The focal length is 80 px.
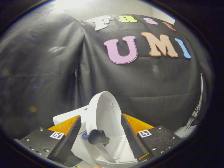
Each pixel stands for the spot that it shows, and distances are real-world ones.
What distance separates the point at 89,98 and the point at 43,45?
69.2 centimetres

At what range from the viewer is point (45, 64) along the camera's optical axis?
1.246ft

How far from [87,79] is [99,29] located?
790 mm

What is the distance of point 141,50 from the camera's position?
0.611 metres

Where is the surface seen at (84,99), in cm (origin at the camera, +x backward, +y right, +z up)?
(-65.2, -25.0, -16.5)

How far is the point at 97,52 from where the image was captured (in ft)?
2.372

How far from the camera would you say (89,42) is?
73.7 cm

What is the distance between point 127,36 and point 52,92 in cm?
89.8

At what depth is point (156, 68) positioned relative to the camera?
0.580m

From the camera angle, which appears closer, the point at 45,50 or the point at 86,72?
the point at 45,50

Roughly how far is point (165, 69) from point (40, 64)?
999mm

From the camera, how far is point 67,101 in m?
0.520

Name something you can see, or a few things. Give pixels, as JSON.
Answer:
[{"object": "white toilet", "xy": [66, 117]}, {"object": "black knob", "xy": [97, 137]}]

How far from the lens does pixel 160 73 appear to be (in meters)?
0.570

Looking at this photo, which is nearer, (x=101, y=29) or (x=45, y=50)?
(x=45, y=50)

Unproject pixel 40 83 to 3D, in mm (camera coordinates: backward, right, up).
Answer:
(-347, -473, 10)

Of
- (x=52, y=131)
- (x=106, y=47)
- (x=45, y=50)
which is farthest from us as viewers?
(x=106, y=47)

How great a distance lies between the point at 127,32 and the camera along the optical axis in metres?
0.646
